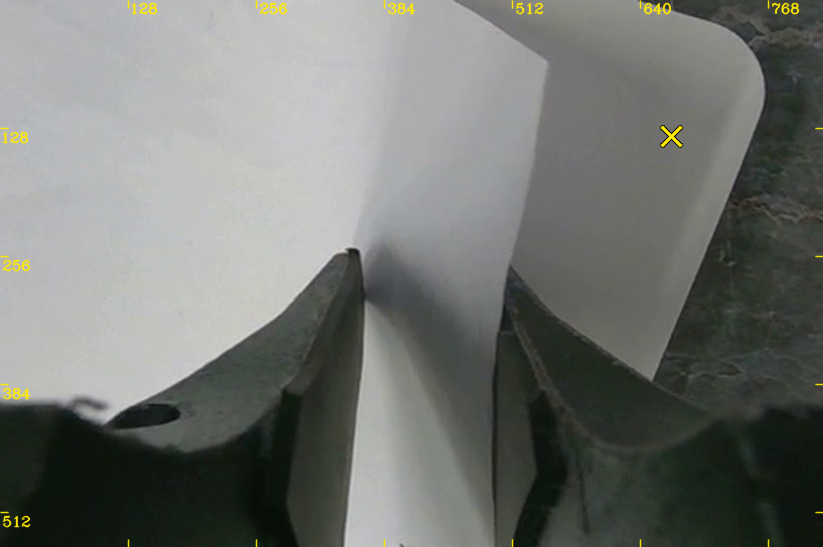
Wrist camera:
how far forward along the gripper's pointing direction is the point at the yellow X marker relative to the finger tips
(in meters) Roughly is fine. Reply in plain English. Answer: Around 0.03 meters to go.
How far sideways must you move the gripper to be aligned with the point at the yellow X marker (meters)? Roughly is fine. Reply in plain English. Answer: Looks like 0.05 meters to the right.
